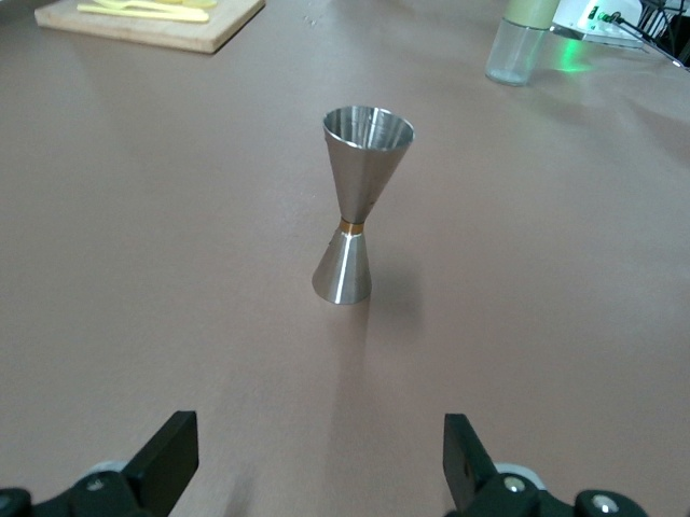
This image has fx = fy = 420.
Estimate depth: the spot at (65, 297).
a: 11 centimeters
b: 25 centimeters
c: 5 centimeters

b

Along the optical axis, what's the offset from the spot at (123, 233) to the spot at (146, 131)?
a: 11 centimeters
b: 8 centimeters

a

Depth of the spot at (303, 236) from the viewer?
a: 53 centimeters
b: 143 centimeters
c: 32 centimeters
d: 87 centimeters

c

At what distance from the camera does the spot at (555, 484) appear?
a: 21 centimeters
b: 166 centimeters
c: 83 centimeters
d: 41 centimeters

a

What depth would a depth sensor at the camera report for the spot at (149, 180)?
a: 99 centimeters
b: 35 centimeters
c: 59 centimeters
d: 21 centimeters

b

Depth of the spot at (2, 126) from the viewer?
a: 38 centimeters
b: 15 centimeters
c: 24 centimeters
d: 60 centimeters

a

